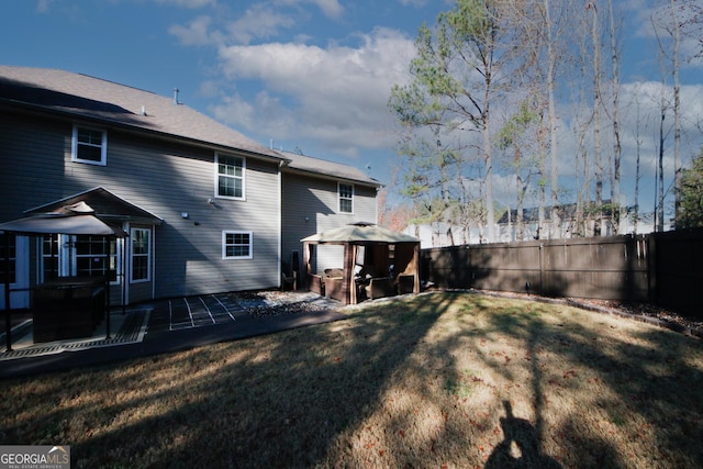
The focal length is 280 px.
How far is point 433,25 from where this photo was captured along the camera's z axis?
12.4 meters

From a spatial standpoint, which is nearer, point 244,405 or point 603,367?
point 244,405

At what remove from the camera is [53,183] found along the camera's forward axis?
7.48 m

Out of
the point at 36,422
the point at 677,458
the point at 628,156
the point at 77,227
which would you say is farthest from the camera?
the point at 628,156

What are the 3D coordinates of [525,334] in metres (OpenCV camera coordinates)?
(3.17, 1.82, 5.18)

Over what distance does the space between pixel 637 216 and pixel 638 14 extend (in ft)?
38.2

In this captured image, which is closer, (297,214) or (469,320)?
(469,320)

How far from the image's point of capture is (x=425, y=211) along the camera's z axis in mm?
21609

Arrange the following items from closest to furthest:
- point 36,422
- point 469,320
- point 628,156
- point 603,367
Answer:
point 36,422 → point 603,367 → point 469,320 → point 628,156

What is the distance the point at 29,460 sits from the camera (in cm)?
240

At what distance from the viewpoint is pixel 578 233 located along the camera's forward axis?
16578mm

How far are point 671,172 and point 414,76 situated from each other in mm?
13631

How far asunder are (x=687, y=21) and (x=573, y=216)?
40.9ft

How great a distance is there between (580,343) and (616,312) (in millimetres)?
2466

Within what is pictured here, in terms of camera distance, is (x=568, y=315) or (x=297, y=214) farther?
(x=297, y=214)

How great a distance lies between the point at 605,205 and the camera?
13.9 meters

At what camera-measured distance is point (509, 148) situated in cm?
1380

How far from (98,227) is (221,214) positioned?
5.01 meters

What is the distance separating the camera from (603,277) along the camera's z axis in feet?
24.4

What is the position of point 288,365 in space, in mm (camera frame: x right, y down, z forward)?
(-909, 1881, 4098)

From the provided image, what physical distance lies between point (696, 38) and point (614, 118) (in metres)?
6.20

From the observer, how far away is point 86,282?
17.1 ft

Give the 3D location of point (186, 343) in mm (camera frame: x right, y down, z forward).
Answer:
(-2886, 1899, 4973)
